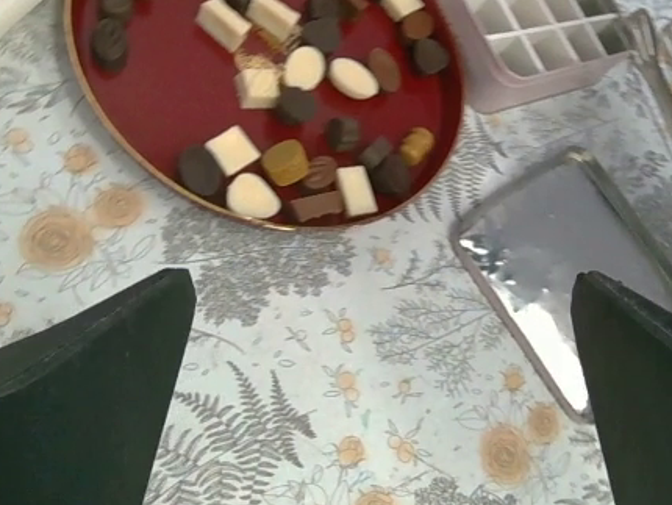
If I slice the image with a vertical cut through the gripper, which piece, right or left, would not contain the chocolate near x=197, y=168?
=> right
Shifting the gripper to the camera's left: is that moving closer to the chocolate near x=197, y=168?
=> yes
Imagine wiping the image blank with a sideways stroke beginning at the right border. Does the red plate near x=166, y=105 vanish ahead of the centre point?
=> no
